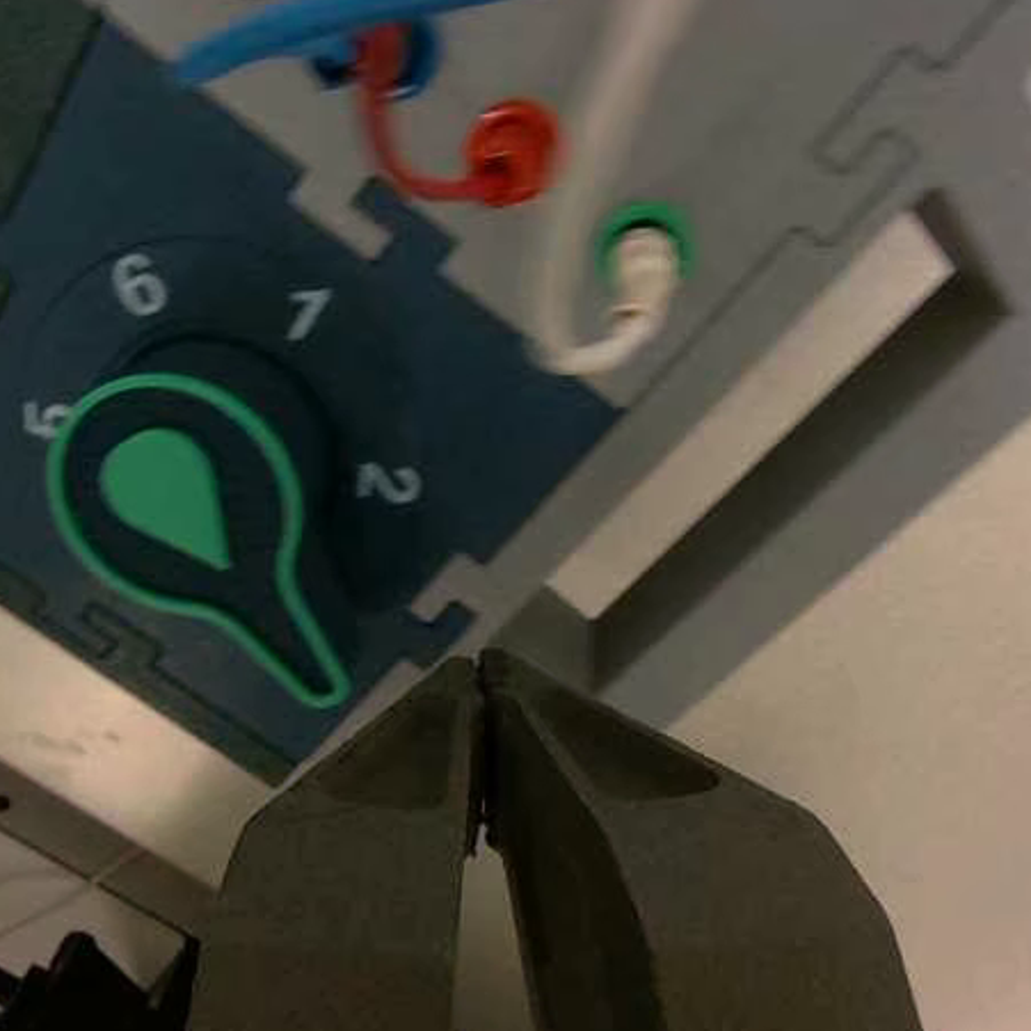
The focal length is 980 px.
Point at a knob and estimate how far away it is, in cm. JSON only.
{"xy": [190, 446], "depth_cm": 14.6}
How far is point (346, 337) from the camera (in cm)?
15.7
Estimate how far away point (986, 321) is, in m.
0.142
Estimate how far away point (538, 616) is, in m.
0.193
